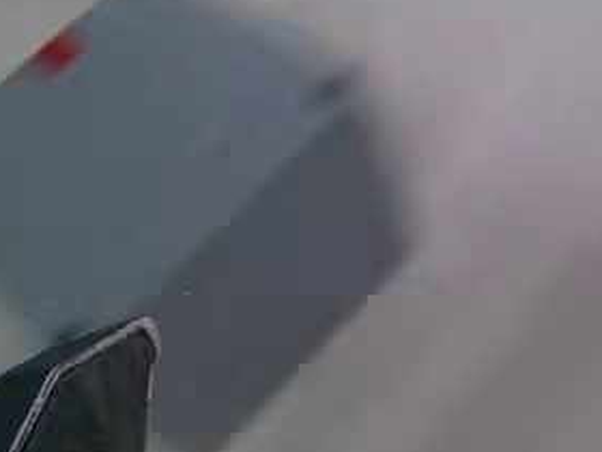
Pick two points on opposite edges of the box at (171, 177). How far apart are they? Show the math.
Real size ≈ 8.7 cm
Edges: (42, 48), (328, 334)
Size in the image = √((328 − 42)² + (334 − 48)²) = 404 px
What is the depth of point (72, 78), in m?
0.171
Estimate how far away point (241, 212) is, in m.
0.158
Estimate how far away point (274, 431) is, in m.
0.183
